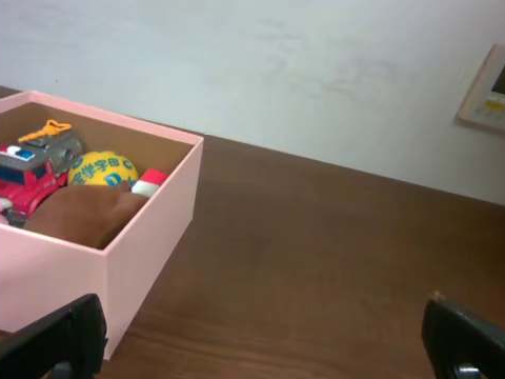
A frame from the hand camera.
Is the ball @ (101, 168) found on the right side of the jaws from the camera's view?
nope
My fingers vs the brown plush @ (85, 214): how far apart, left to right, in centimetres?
Probably 13.7 centimetres left.
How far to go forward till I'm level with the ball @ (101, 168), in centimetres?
About 23.0 centimetres, forward only.
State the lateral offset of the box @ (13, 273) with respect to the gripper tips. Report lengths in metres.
About 0.154 metres left, I think.
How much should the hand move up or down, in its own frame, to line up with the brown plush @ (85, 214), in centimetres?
Shift 5.1 centimetres down.
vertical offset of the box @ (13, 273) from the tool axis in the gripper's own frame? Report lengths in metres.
The up/down offset of the box @ (13, 273) from the tool axis, in the tool frame, is 0.060 metres down.
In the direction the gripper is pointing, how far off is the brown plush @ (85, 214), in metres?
About 0.149 metres.
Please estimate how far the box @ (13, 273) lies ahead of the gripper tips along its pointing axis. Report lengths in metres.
0.091 metres forward.
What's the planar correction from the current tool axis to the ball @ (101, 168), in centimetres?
The gripper should go 16.1 centimetres left and 4.7 centimetres down.
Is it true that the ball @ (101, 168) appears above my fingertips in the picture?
Yep.
